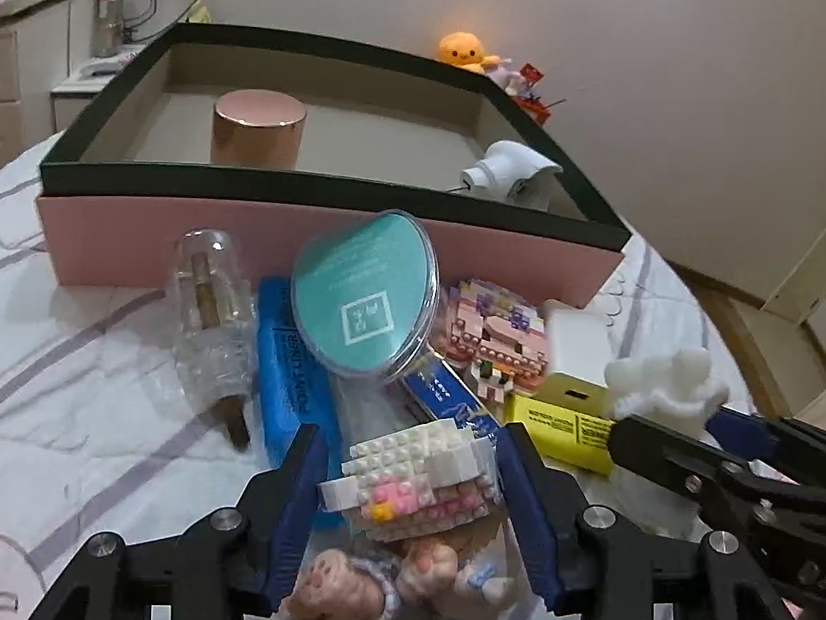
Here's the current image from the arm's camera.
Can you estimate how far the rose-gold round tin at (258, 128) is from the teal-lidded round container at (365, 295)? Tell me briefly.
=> Somewhere around 9.8 cm.
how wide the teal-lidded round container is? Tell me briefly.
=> Probably around 4.9 cm.
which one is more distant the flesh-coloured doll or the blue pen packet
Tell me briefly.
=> The farther one is the blue pen packet.
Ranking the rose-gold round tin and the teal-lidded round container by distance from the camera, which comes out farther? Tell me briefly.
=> The rose-gold round tin is further.
